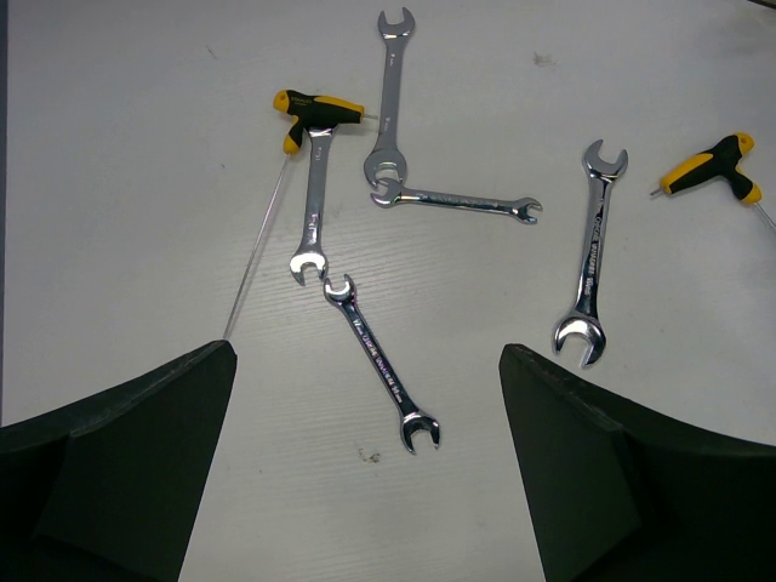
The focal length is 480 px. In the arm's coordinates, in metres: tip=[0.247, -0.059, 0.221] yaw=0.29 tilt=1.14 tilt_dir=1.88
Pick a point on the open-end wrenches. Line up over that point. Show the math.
Open-end wrenches: pixel (591, 255)
Where the gripper would land: (387, 392)
Gap right in the picture ≈ 0.158 m
Gap up in the picture ≈ 0.103 m
Picture right, in the arm's axes = (cos(yaw), sin(yaw)) = (cos(0.29), sin(0.29)) = (0.958, 0.286)
Picture up, in the arm's axes = (-sin(yaw), cos(yaw)) = (-0.286, 0.958)
Move = gap right × picture right + gap up × picture up = 0.158 × (0.958, 0.286) + 0.103 × (-0.286, 0.958) = (0.122, 0.144) m
New position = tip + move = (0.247, -0.059) + (0.122, 0.144) = (0.369, 0.085) m
Length of the move = √(0.122² + 0.144²) = 0.189 m
Lined up already (within 0.02 m)? 0.189 ≥ 0.02, so no
